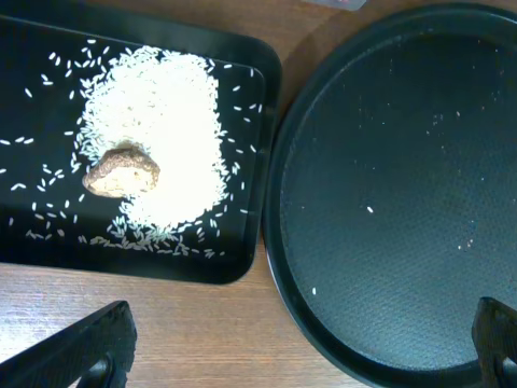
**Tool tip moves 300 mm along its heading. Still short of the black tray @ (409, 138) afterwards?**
No.

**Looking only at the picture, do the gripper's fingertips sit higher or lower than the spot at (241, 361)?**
Higher.

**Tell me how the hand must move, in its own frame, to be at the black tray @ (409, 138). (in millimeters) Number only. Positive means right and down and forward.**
[96, 24, 246]

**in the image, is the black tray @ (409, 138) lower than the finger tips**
No.

